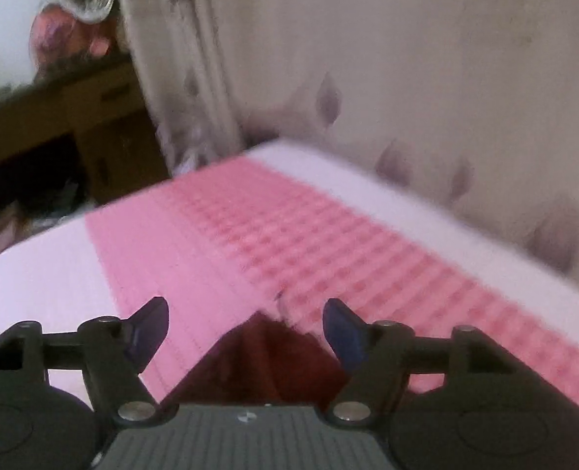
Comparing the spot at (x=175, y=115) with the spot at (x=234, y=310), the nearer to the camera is the spot at (x=234, y=310).
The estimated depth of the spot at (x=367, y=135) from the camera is 0.491 m.
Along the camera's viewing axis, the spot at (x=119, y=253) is 0.478 m out.
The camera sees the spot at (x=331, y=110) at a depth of 0.528 m.
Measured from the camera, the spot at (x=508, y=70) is 0.265 m away.
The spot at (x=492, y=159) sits 0.334 m from the camera.
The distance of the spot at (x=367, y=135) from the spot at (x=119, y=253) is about 0.386 m.
